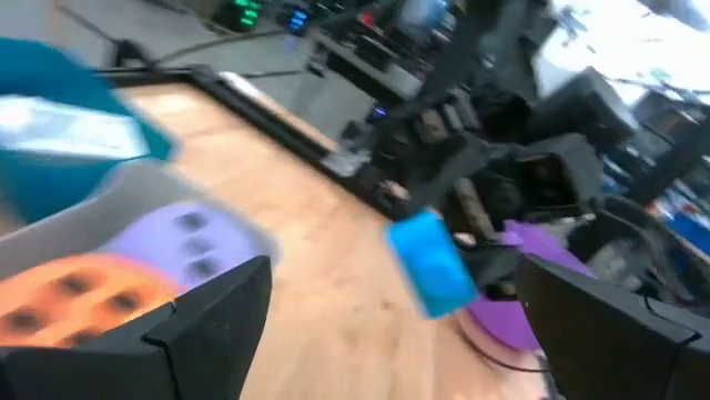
[request] From where the fingers are now, what move reaches the orange dotted die located at (80, 295)? Give all three directions. I need it in cm. Count right and up and forward as positive.
[reply] (-14.4, -4.5, +4.9)
[request] Robot, how far forward along the gripper's pointing direction is the blue bin located at (48, 182) from your fingertips in cm?
[reply] 14.5
[request] What forward distance along the approach axis separates the fingertips from the purple die located at (185, 239) in cm?
[reply] 11.8
[request] which way to nudge the arm for the purple die located at (185, 239), left or right
[reply] left
